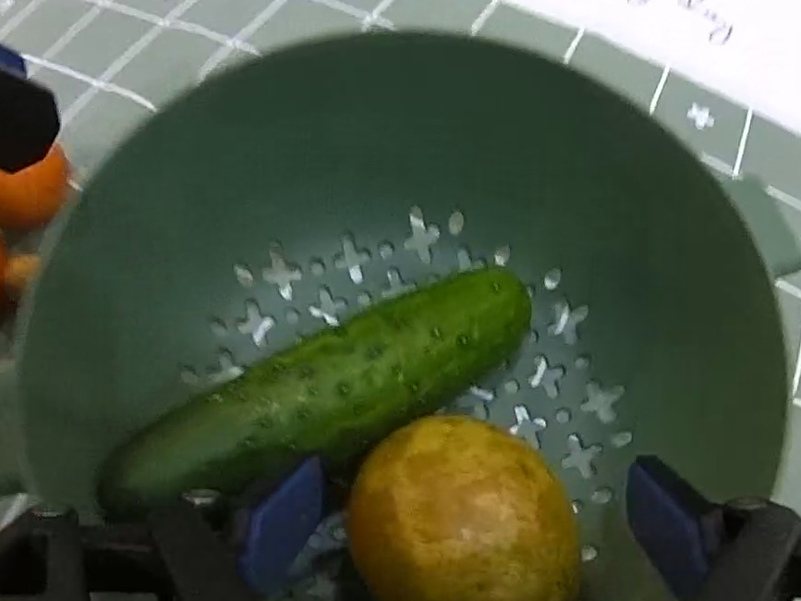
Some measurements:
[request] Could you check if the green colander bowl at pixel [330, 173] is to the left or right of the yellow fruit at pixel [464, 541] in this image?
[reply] Left
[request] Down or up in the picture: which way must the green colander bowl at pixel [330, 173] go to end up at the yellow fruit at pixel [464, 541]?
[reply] Down
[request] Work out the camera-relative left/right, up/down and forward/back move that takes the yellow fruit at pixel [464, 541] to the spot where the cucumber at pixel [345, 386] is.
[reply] 31 mm left, 33 mm up, 24 mm forward
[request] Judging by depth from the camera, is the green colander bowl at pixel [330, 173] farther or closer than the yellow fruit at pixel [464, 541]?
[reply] Farther
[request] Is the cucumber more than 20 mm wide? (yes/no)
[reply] Yes
